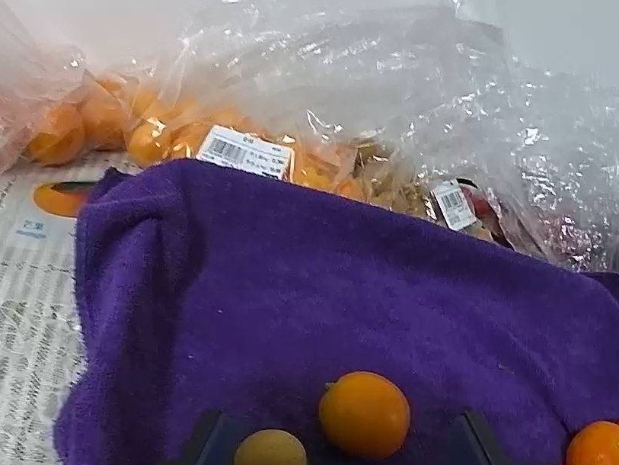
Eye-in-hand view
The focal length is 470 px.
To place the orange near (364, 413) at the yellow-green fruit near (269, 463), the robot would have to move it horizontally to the left in the image.
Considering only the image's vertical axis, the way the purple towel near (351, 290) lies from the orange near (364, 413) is up.
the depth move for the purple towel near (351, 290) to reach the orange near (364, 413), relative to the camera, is closer
